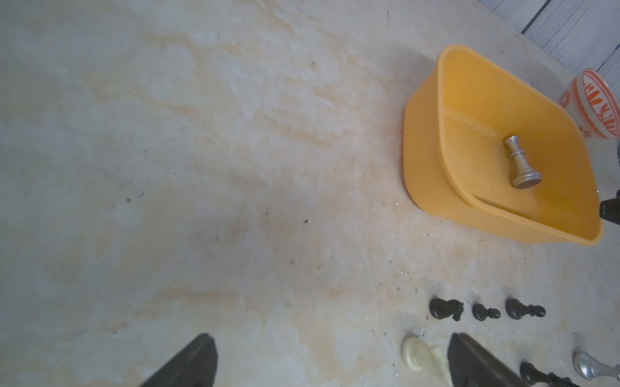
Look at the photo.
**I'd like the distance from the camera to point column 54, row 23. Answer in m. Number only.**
0.179

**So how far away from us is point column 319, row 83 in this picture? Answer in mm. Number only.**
245

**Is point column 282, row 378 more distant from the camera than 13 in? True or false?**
false

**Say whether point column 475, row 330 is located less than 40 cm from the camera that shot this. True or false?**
true

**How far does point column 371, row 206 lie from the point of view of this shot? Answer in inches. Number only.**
8.9

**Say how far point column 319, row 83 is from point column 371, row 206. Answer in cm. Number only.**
12.7

